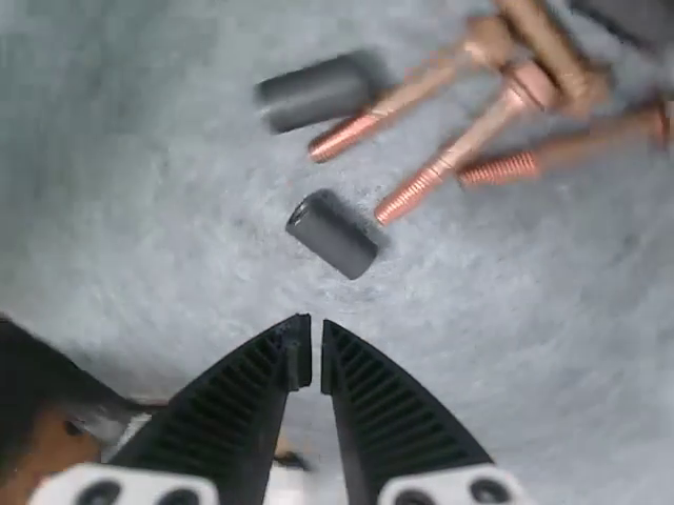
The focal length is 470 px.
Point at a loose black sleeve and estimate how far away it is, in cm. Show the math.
Position in the image: (335, 234)
Opposite edges: (316, 254), (350, 220)
Size in the image = √((350 − 316)² + (254 − 220)²) = 48 px
Real size ≈ 1.9 cm
Depth = focal length × real size / size in the image = 470 × 1.9 / 48 = 18.6 cm
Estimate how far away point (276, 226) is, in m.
0.195
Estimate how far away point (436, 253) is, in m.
0.199
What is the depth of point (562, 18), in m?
0.151
